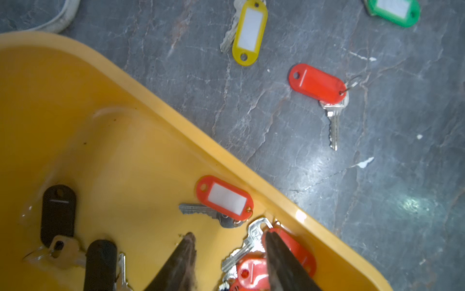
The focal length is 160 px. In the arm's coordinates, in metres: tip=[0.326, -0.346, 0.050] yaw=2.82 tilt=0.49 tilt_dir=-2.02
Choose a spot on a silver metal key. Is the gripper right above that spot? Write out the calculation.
Silver metal key: pixel (252, 245)
Where the gripper would land: (228, 215)
Error right in the picture: about 0.020 m
Error up in the picture: about -0.025 m
Picture right, in the arm's axes = (cos(yaw), sin(yaw)) = (cos(2.82), sin(2.82)) = (-0.949, 0.316)
Picture up, in the arm's axes = (-sin(yaw), cos(yaw)) = (-0.316, -0.949)
Move = error right * picture right + error up * picture up = 0.020 * (-0.949, 0.316) + (-0.025) * (-0.316, -0.949) = (-0.011, 0.030) m
Target = tip + move = (0.326, -0.346) + (-0.011, 0.030) = (0.315, -0.316) m
Length of the move = sqrt((-0.011)^2 + 0.030^2) = 0.032 m
Lined up (within 0.02 m)? 0.032 >= 0.02, so no
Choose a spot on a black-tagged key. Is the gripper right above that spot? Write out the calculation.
Black-tagged key: pixel (58, 199)
Where the gripper would land: (228, 215)
Error right in the picture: about -0.130 m
Error up in the picture: about 0.014 m
Picture right, in the arm's axes = (cos(yaw), sin(yaw)) = (cos(2.82), sin(2.82)) = (-0.949, 0.316)
Picture up, in the arm's axes = (-sin(yaw), cos(yaw)) = (-0.316, -0.949)
Move = error right * picture right + error up * picture up = -0.130 * (-0.949, 0.316) + 0.014 * (-0.316, -0.949) = (0.119, -0.054) m
Target = tip + move = (0.326, -0.346) + (0.119, -0.054) = (0.445, -0.400) m
Length of the move = sqrt(0.119^2 + (-0.054)^2) = 0.131 m
Lined up (within 0.02 m)? 0.131 >= 0.02, so no
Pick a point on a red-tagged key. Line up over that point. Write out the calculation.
Red-tagged key: pixel (313, 83)
Where the gripper would land: (228, 215)
Error right in the picture: about 0.072 m
Error up in the picture: about 0.100 m
Picture right, in the arm's axes = (cos(yaw), sin(yaw)) = (cos(2.82), sin(2.82)) = (-0.949, 0.316)
Picture up, in the arm's axes = (-sin(yaw), cos(yaw)) = (-0.316, -0.949)
Move = error right * picture right + error up * picture up = 0.072 * (-0.949, 0.316) + 0.100 * (-0.316, -0.949) = (-0.100, -0.072) m
Target = tip + move = (0.326, -0.346) + (-0.100, -0.072) = (0.226, -0.418) m
Length of the move = sqrt((-0.100)^2 + (-0.072)^2) = 0.123 m
Lined up already (within 0.02 m)? 0.123 >= 0.02, so no
